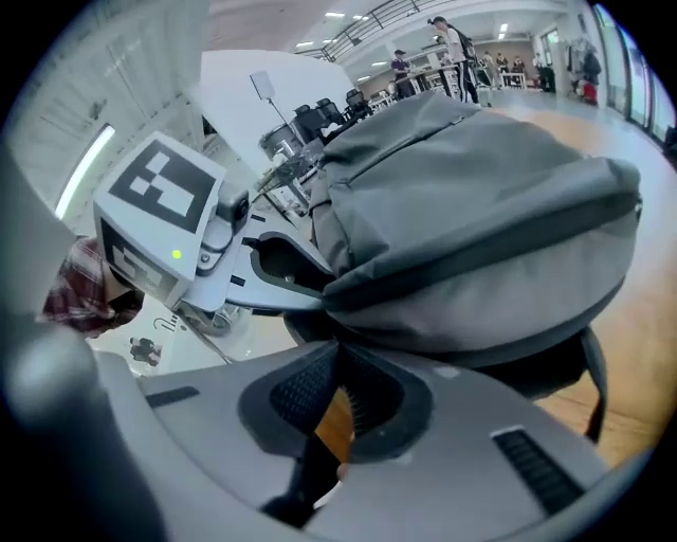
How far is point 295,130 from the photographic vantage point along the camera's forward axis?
2294 millimetres

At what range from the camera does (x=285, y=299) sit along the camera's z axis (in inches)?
5.29

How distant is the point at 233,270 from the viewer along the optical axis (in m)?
0.117

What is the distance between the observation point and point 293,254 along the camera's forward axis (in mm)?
177

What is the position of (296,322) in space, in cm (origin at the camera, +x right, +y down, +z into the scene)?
(-4.7, 6.0, 15.8)

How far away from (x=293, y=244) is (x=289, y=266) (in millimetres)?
33

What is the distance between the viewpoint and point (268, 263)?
0.185 m

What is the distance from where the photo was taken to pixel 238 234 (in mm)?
130

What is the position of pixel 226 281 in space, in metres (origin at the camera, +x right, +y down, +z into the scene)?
(-0.091, 0.013, 0.110)

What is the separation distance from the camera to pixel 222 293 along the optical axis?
4.16 inches

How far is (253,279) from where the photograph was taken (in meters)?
0.124

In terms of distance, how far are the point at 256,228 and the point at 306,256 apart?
60 mm

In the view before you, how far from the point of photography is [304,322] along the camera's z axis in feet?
0.527

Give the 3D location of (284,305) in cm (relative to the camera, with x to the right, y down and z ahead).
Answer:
(-5.0, 3.5, 13.2)
